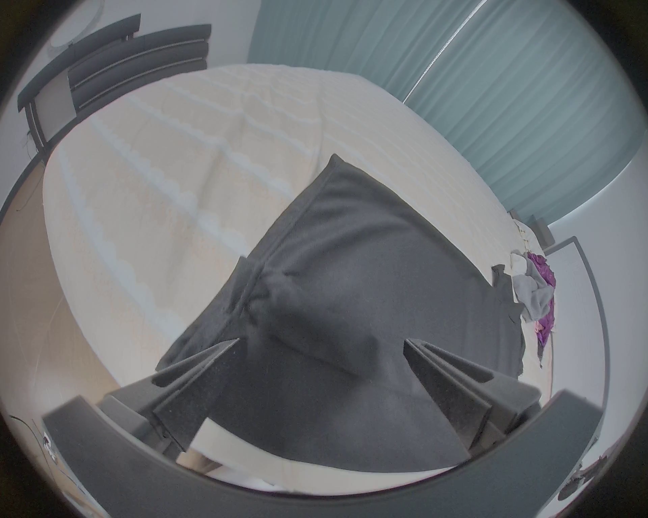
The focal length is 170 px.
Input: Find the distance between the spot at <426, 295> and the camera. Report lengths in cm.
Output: approximately 18.0 cm
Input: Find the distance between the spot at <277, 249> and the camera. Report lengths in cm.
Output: approximately 13.5 cm
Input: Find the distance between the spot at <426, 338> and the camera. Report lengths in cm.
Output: approximately 15.7 cm
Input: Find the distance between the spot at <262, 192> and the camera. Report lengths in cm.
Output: approximately 15.7 cm
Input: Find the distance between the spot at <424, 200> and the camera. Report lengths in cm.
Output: approximately 27.3 cm
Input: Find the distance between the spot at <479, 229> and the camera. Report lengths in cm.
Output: approximately 35.8 cm
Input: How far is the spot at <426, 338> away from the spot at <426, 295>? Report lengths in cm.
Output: approximately 4.8 cm
